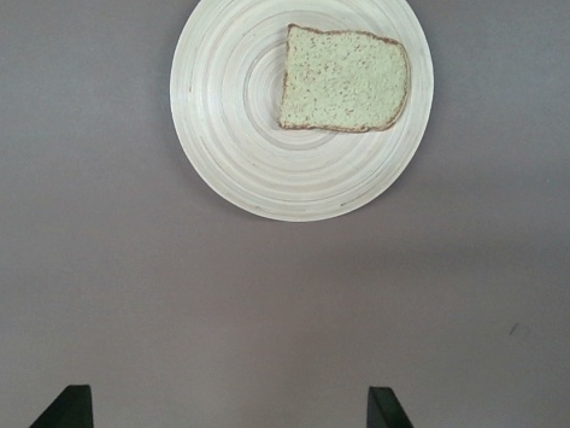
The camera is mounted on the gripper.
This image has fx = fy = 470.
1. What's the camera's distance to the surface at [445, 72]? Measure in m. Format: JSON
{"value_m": 0.588}
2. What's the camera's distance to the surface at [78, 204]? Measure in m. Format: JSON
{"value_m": 0.602}
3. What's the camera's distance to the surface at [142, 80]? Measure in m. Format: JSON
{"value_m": 0.579}
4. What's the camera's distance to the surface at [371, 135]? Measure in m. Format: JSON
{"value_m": 0.568}
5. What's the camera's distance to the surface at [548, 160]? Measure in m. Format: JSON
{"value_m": 0.608}
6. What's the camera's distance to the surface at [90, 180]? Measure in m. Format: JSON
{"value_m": 0.597}
